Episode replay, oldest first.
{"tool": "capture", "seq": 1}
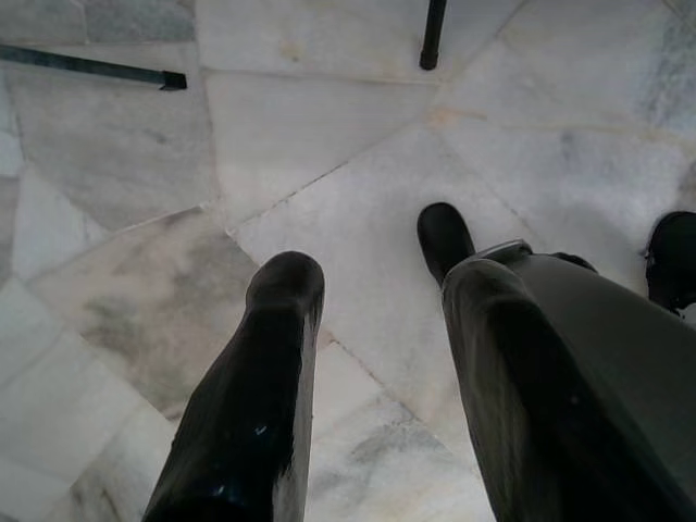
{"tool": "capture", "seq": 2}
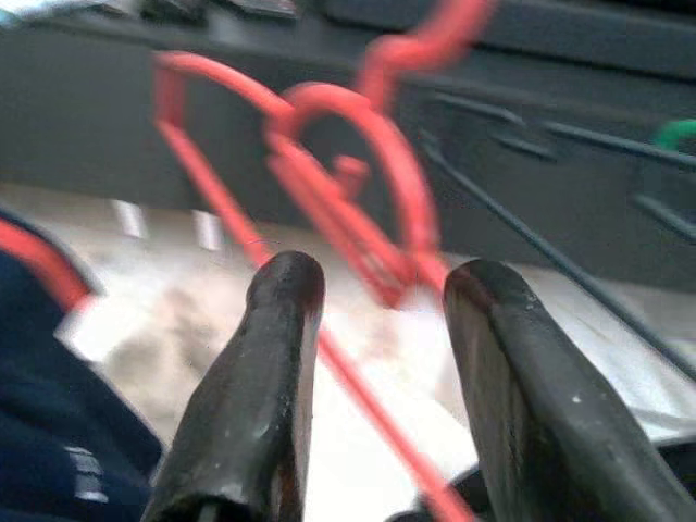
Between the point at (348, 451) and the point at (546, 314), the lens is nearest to the point at (546, 314).
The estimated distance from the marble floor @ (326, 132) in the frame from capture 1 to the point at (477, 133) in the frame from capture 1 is 21.4 centimeters.
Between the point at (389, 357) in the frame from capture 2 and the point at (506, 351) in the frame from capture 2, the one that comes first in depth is the point at (506, 351) in the frame from capture 2.
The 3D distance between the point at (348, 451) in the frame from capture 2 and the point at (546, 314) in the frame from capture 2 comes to 83.4 centimeters.
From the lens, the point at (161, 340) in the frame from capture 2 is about 93.7 centimeters away.
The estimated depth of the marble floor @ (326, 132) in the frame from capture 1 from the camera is 63.5 centimeters.
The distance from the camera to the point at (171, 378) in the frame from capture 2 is 88.5 centimeters.
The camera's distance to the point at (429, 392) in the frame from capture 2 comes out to 93.5 centimeters.
